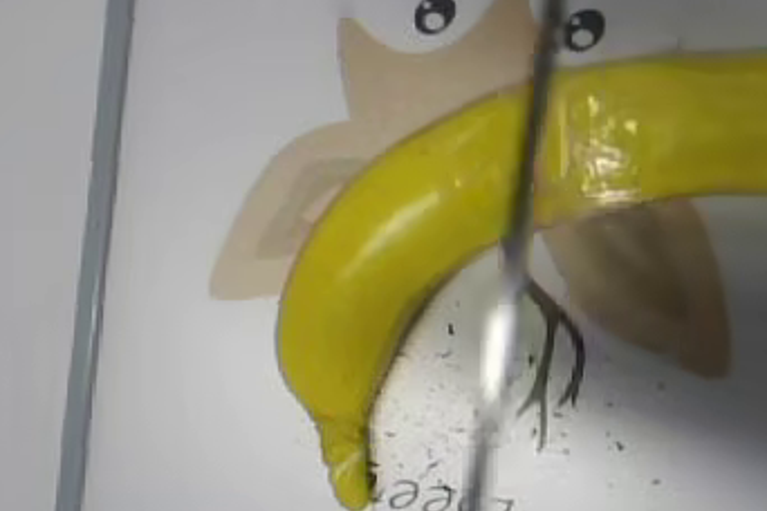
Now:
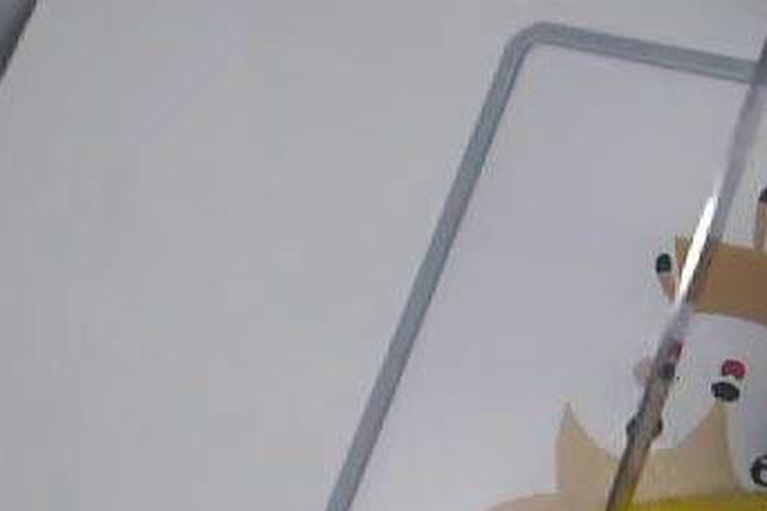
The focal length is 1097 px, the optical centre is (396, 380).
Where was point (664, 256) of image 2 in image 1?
out of view
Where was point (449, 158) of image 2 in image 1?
out of view
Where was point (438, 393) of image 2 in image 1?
[184, 23]
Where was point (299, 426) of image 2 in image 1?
[28, 102]
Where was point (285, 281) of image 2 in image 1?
out of view
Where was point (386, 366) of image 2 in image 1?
[112, 2]
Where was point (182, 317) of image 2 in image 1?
out of view
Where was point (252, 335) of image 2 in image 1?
out of view
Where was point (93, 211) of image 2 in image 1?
out of view
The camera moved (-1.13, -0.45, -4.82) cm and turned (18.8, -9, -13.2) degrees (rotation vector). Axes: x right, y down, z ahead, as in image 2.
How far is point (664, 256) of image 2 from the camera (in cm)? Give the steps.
Match in image 1: out of view, so can't triangulate
Estimated depth ≈ 36.1 cm
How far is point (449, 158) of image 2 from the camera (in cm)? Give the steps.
Match in image 1: out of view, so can't triangulate
Estimated depth ≈ 40.0 cm
